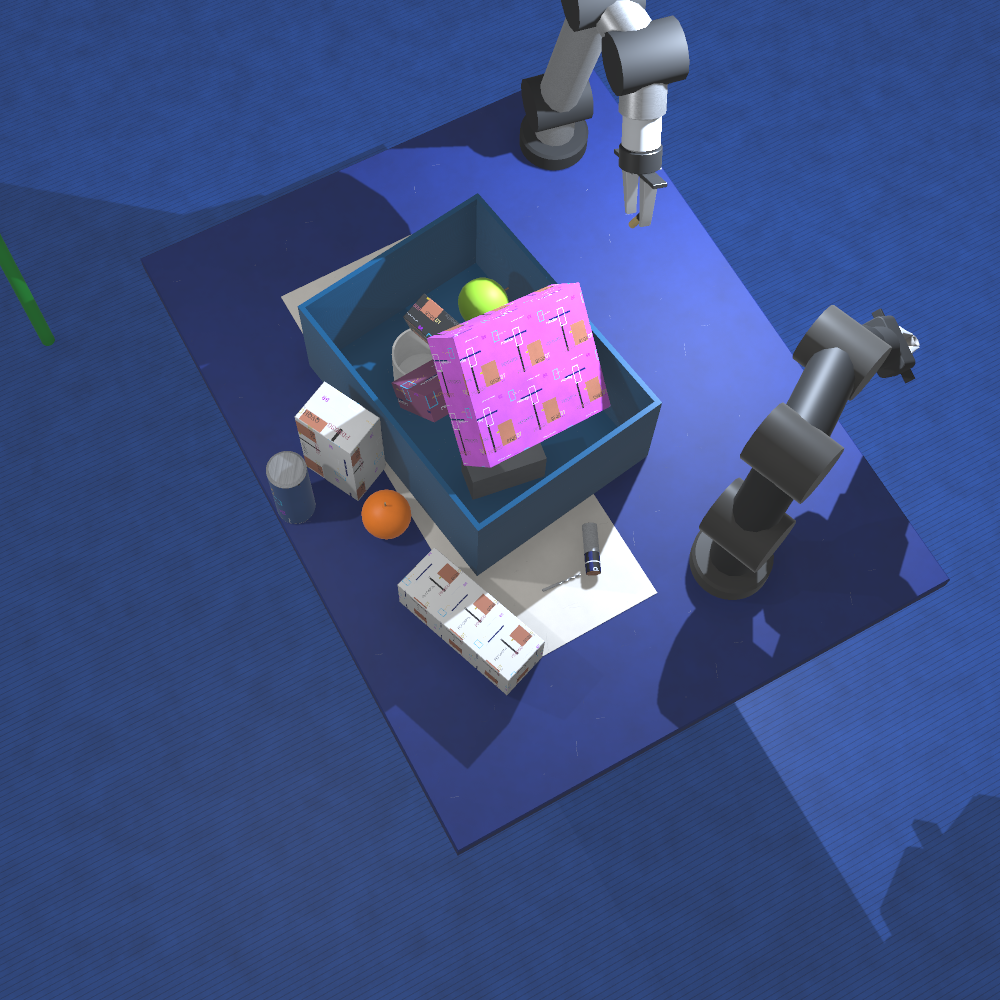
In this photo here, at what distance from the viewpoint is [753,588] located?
202.6 centimetres

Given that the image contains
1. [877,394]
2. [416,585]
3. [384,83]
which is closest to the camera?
[416,585]

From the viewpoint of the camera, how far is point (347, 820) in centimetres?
284.5

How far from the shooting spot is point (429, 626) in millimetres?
2022

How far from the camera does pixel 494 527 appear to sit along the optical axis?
76.06 inches

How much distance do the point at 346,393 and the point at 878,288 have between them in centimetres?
164.2

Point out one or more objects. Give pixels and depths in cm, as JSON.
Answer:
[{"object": "can", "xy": [291, 487], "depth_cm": 196.1}]

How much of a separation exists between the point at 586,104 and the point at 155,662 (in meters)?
1.413

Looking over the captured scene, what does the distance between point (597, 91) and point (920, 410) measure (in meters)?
1.198

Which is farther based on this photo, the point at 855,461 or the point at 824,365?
the point at 855,461

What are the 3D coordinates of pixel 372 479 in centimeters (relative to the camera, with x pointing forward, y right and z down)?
(209.3, -17.6, -2.8)

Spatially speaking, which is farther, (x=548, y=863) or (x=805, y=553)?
(x=548, y=863)

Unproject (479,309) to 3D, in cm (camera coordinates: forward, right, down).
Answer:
(205.1, -2.8, -25.8)

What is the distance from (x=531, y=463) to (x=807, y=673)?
1148 mm

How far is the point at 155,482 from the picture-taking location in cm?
309.7

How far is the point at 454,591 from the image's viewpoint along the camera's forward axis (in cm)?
197.4

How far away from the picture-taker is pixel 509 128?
2.337 meters

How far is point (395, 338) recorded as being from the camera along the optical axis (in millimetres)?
2189
